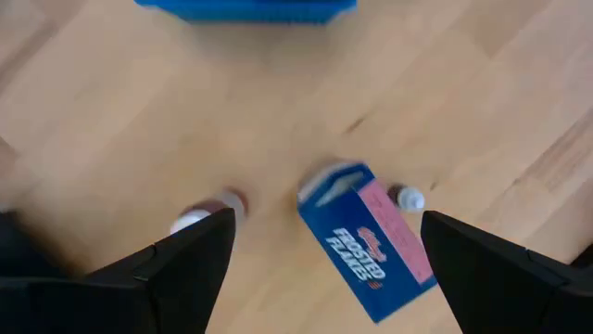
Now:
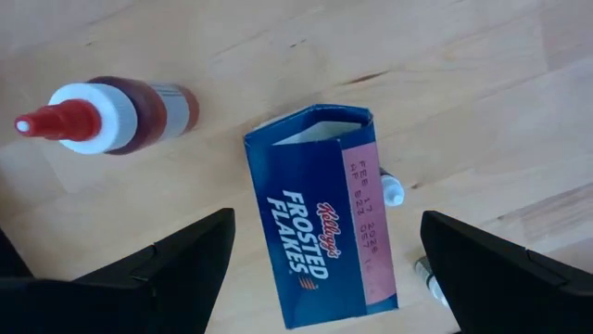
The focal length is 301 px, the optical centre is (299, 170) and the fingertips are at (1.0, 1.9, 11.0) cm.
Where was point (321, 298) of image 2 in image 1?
[389, 291]
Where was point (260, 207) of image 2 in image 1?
[323, 247]
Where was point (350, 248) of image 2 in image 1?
[390, 250]
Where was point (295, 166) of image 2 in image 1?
[333, 213]
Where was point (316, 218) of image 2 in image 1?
[360, 239]
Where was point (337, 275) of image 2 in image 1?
[391, 271]
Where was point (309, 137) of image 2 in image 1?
[335, 192]
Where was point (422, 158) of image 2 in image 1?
[427, 162]
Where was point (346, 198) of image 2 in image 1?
[373, 219]
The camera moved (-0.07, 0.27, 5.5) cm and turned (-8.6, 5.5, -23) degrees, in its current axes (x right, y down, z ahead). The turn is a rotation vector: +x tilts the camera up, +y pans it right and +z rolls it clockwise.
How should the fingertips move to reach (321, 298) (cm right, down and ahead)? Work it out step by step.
Match in image 1: (389, 291)
Lens distortion: small
Without the rotation = (389, 291) rotated by (8.6, -5.5, 23) degrees = (313, 259)
Parallax in y = 259 − 298 = -39 px
Pixels from centre = 259 − 170 = 89 px
Depth = (focal length × move down − pixels from centre × move ahead) ÷ parallax = (301 × 0.27 − 89 × 5.5) ÷ (-39) = (81.27 − 489.5) ÷ (-39) = -408.23 ÷ (-39) = 10.5 cm
Right of the camera = (x − centre x) × depth ÷ focal length = (321 − 299) × 10.5 ÷ 301 = 0.8 cm
Down from the camera = (y − centre y) × depth ÷ focal length = (298 − 170) × 10.5 ÷ 301 = 4.5 cm
From the fingertips = (right, down, depth) − fingertips = (0.8, 4.5, 10.5) − (1.0, 1.9, 11.0) = (-0.2, 2.6, -0.5) cm
Would closing now pinch that exact spot? no
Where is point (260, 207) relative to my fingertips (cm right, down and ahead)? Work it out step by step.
Match in image 1: (323, 247)
Lens distortion: small
Without the rotation = (323, 247) rotated by (8.6, -5.5, 23) degrees = (272, 199)
Parallax in x = 272 − 260 = 12 px
Pixels from centre = 272 − 299 = -27 px
Depth = (focal length × move right − pixels from centre × move ahead) ÷ parallax = (301 × (-0.07) − (-27) × 5.5) ÷ 12 = (-21.07 − (-148.5)) ÷ 12 = 127.43 ÷ 12 = 10.6 cm
Right of the camera = (x − centre x) × depth ÷ focal length = (260 − 299) × 10.6 ÷ 301 = -1.4 cm
Down from the camera = (y − centre y) × depth ÷ focal length = (207 − 170) × 10.6 ÷ 301 = 1.3 cm
From the fingertips = (right, down, depth) − fingertips = (-1.4, 1.3, 10.6) − (1.0, 1.9, 11.0) = (-2.4, -0.6, -0.4) cm
Would closing now pinch that exact spot? maybe
